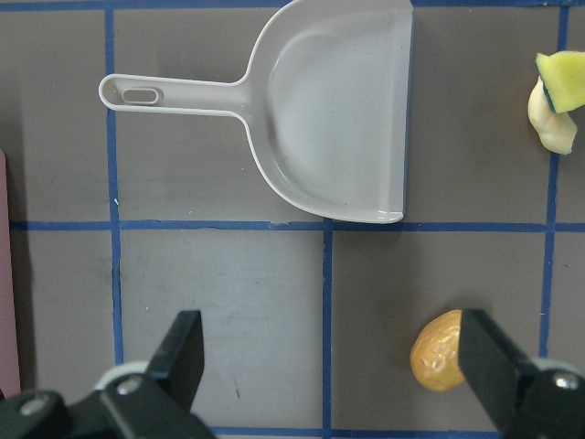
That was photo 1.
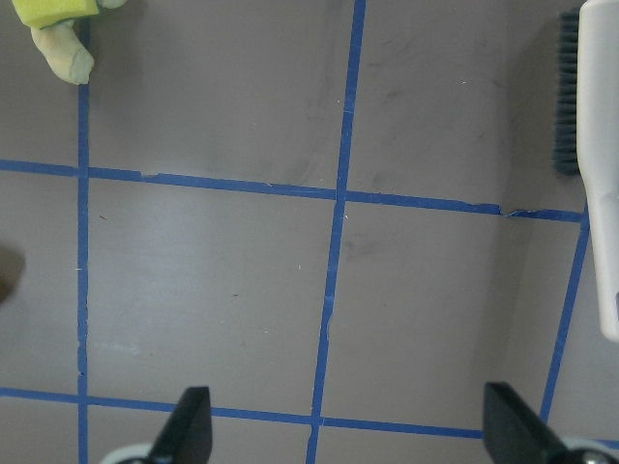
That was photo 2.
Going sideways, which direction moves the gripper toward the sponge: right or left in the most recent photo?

left

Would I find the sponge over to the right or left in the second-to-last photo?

right

